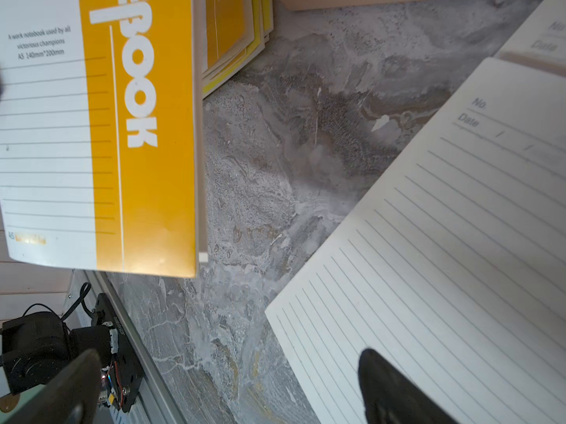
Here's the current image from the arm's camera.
(1) Pick the farther one: point 312,365 or point 524,317.
Solution: point 312,365
(2) I want to know how far point 245,53 is from point 312,365. Report lengths in inches.
Solution: 11.2 inches
(3) Estimate the distance from the camera to point 174,229. Report lengths in inches.
Solution: 5.2 inches
(4) From this vantage point, how far off is point 449,245 (inches)?
Solution: 7.0 inches
(5) Please estimate how far point 399,254 lies from point 524,317. Report lengths in inches.
Solution: 2.4 inches
